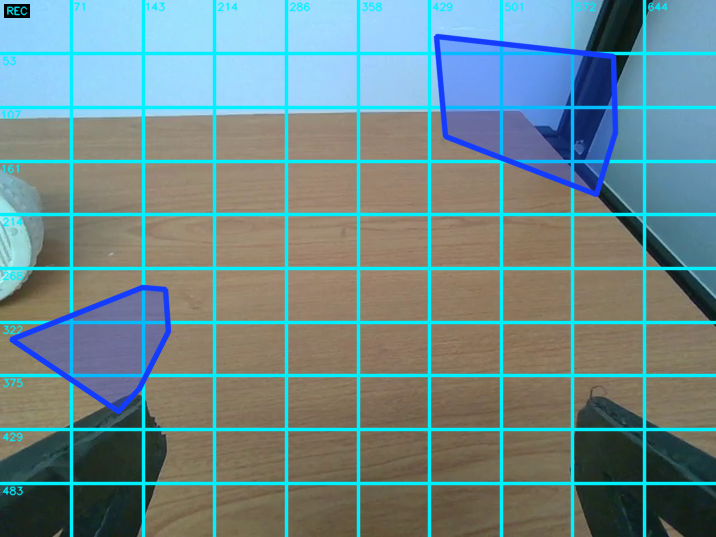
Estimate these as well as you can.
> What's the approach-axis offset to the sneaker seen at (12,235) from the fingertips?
Estimated 12.9 centimeters.
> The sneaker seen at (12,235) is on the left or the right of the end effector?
Left, as far as I can tell.
